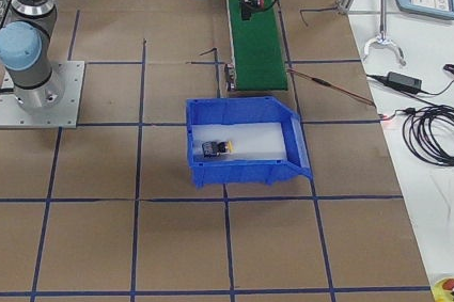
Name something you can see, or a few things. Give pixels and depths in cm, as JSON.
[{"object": "yellow push button", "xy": [209, 148], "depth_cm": 107.3}, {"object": "white foam pad right bin", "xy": [251, 142], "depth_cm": 109.8}, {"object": "black power adapter", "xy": [409, 83], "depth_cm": 131.6}, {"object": "coiled black cable", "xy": [442, 134], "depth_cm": 123.9}, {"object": "red black wire pair", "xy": [312, 78], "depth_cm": 125.8}]
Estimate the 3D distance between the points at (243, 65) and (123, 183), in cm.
50.1
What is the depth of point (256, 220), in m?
1.03
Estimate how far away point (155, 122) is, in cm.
118.5
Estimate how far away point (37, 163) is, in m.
1.12
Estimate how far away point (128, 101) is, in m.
1.22
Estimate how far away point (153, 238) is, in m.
1.01
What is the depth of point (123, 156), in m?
1.13
